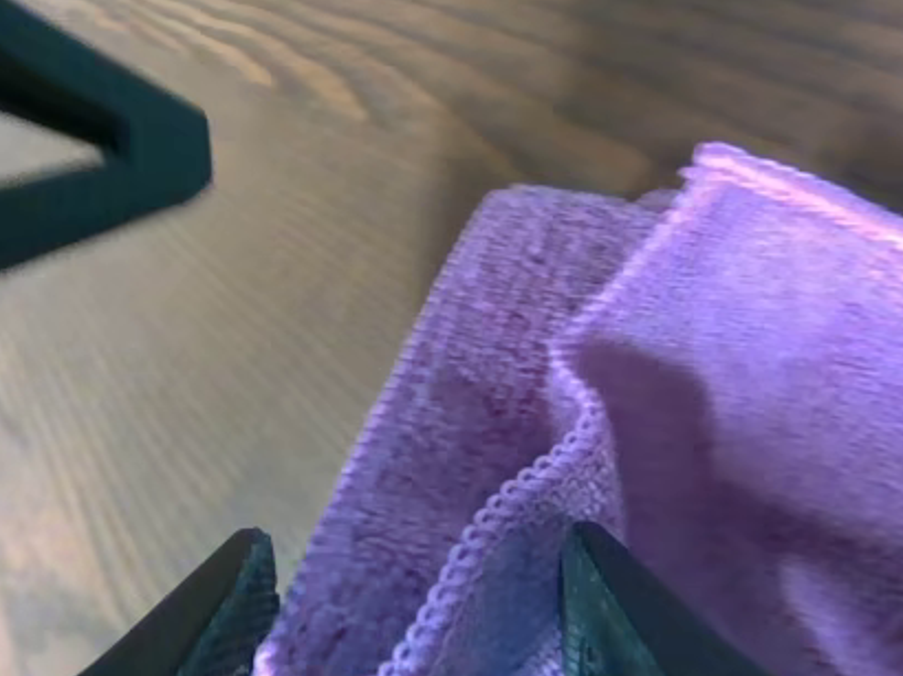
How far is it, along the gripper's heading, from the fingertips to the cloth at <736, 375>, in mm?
32
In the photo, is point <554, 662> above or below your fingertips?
below
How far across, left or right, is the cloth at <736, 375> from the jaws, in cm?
right by 5.5
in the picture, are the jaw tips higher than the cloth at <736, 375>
no
